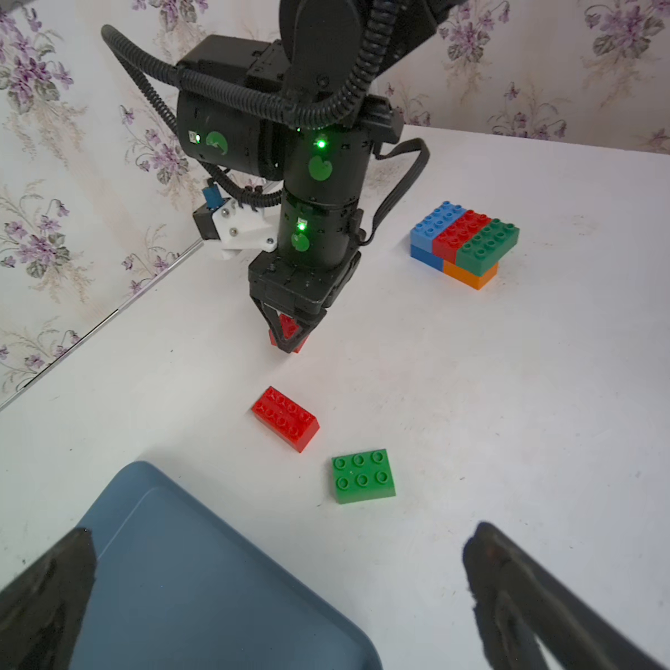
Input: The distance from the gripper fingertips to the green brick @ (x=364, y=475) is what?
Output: 0.235 meters.
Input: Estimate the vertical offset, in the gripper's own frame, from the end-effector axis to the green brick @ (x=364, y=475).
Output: Down: 0.154 meters.
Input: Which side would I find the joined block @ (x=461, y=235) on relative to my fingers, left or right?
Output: Right.
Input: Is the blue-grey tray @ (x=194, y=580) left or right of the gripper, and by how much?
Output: Left: 0.075 meters.
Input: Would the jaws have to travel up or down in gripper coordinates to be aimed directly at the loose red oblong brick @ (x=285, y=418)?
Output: Down.
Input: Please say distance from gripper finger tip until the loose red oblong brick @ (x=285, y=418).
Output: 0.271 meters.
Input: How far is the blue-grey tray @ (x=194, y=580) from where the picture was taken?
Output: 0.318 meters.
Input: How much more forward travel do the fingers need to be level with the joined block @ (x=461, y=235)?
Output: 0.358 meters.
